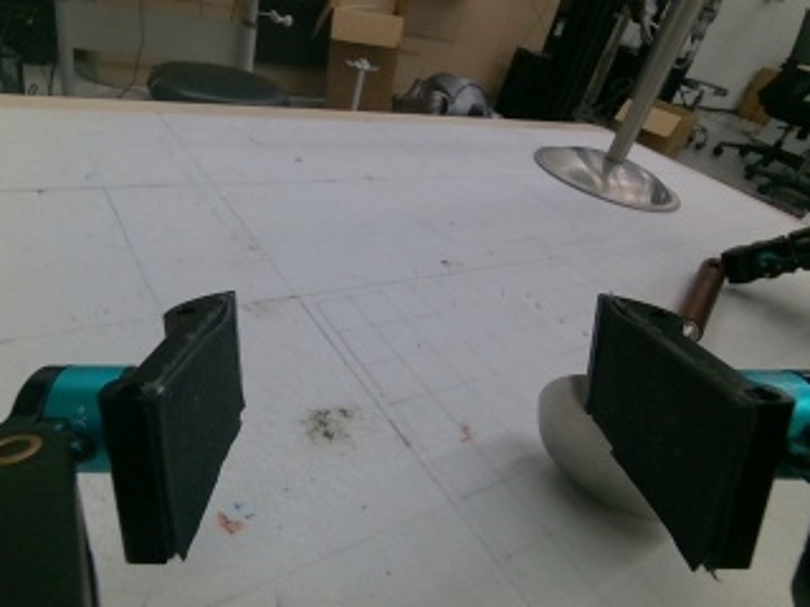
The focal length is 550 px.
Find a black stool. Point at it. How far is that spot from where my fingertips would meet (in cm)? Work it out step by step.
Where the fingertips would meet: at (409, 339), depth ≈ 11.4 cm
Black stool: at (186, 82), depth ≈ 120.8 cm
Ahead = object depth - fingertip depth = 120.8 - 11.4 = 109.4 cm
Right of the fingertips ≈ -39.8 cm
Down from the fingertips ≈ -49.6 cm
Straight-line distance = sqrt(ahead^2 + right^2 + down^2) = sqrt(109.4^2 + (-39.8)^2 + (-49.6)^2) = 126.5 cm
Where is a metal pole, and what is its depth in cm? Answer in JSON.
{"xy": [651, 84], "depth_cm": 50.5}
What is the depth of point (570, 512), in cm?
19.9
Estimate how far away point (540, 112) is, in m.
2.847
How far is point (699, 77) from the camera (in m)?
3.618
